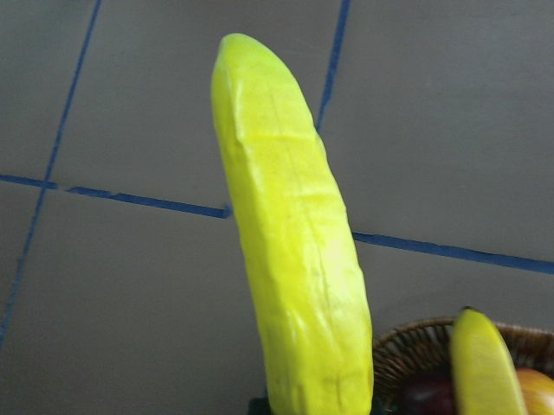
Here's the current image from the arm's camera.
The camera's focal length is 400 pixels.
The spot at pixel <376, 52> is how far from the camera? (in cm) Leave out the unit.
43.7

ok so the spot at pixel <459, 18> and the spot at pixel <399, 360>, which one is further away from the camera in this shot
spot at pixel <459, 18>

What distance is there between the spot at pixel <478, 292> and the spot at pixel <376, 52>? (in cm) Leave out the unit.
26.8

